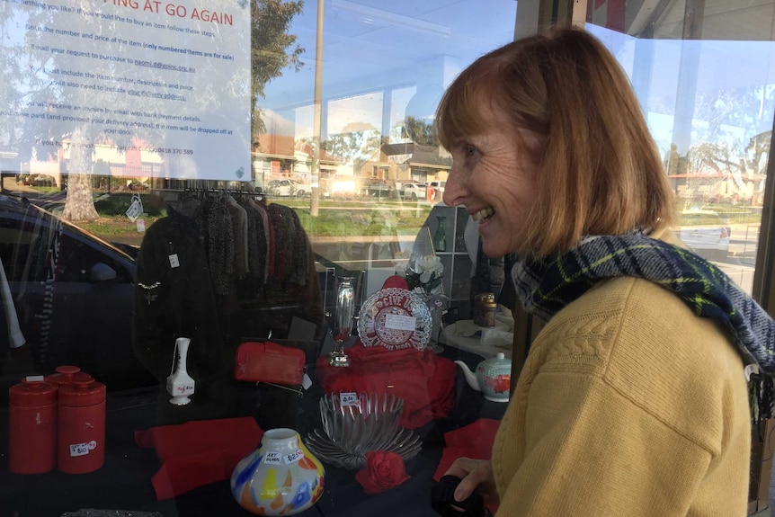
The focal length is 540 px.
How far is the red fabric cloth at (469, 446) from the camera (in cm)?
182.5
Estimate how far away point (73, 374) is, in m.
1.561
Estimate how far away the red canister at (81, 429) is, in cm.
147.3
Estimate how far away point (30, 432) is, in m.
1.446
